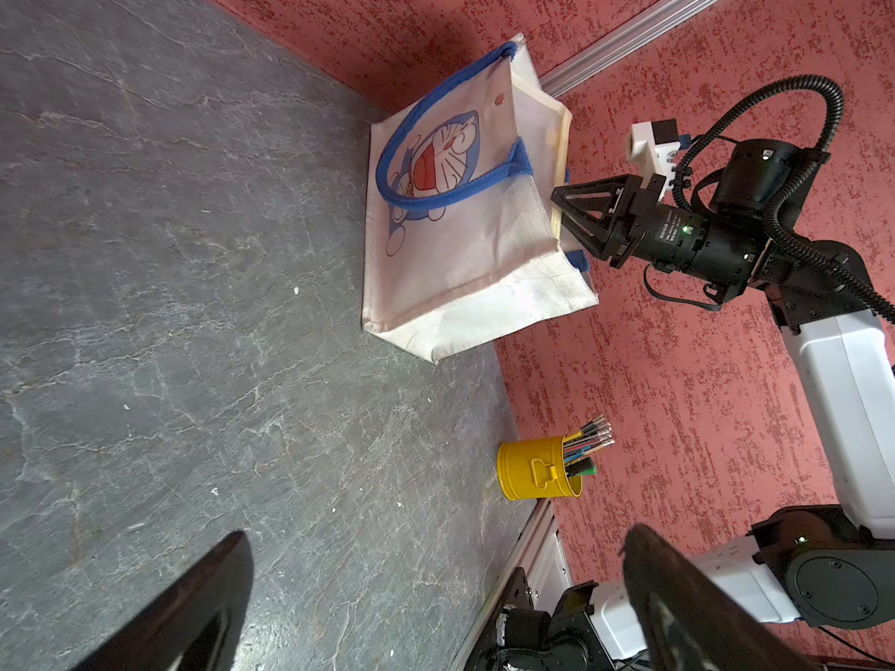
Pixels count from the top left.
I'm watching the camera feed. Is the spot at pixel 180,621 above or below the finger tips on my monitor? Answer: below
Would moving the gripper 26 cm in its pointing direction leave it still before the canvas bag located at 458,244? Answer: yes
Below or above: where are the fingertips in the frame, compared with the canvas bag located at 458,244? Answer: below
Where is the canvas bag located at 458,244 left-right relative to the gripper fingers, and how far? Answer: right by 2.0 cm
